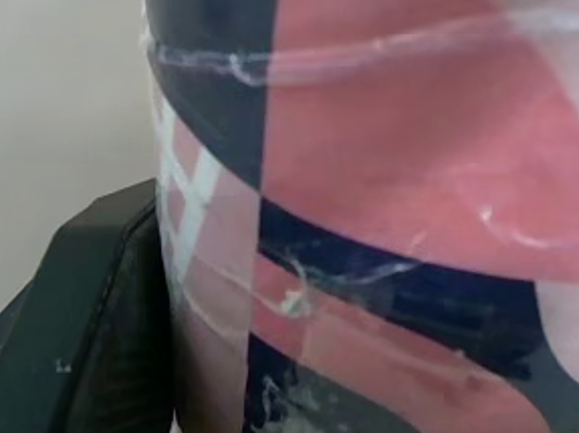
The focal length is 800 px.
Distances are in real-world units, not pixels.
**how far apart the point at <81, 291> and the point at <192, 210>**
About 0.5 in apart.

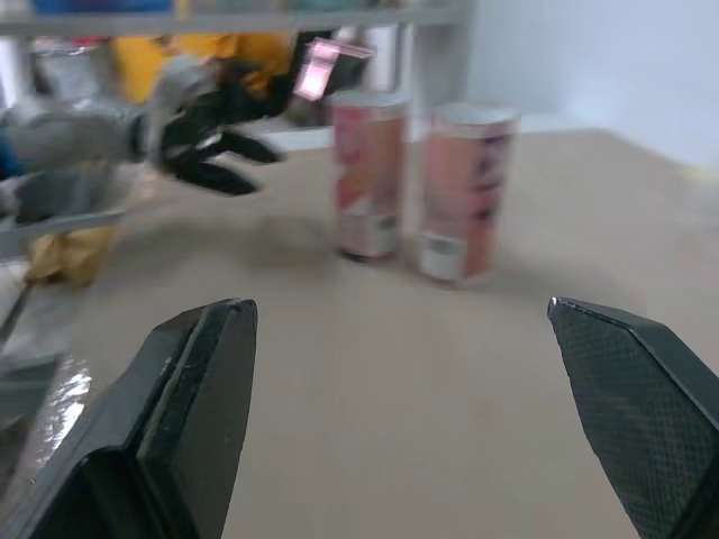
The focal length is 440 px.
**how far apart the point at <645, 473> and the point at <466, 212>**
About 11.5 in apart.

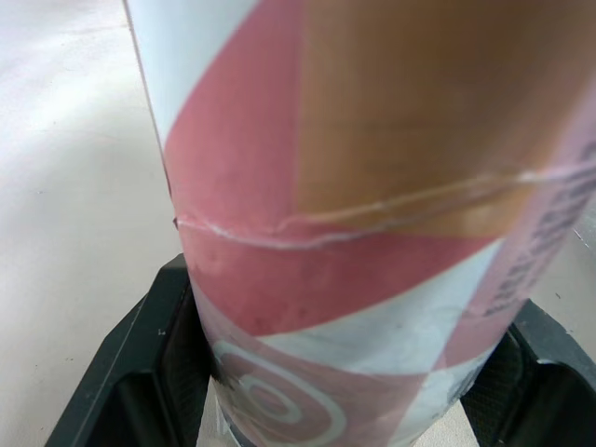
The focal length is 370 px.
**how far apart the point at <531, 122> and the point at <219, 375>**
About 2.6 in apart.

